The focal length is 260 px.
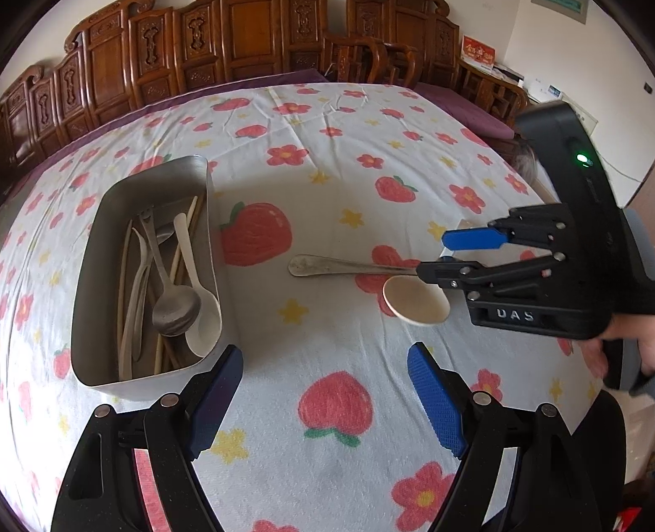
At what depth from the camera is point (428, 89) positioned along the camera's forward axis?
95.9 centimetres

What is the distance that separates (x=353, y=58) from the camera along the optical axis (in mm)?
702

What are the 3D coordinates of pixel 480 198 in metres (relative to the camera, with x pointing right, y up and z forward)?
(0.209, 0.095, 0.304)

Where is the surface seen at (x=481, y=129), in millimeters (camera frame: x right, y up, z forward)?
(611, 554, 790)

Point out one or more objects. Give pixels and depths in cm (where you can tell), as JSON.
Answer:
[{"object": "steel tray", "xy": [96, 263]}, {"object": "metal fork", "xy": [348, 267], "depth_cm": 21.9}, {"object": "cream ladle-like spoon", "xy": [415, 298], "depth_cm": 18.8}]

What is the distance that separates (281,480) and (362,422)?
0.222 ft

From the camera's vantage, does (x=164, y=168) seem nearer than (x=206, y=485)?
No

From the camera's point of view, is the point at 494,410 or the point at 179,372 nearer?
the point at 494,410

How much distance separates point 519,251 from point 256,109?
18.99 inches

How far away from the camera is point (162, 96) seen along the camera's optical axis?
814mm

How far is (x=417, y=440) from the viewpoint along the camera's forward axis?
0.14m

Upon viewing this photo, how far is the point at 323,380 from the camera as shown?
164 millimetres

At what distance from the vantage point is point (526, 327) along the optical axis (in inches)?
3.76

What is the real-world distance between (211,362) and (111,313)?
134 mm

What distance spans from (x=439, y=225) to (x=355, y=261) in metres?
0.11

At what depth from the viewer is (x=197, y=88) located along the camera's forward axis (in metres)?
0.86

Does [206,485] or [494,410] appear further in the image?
[206,485]

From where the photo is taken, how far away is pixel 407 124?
16.44 inches
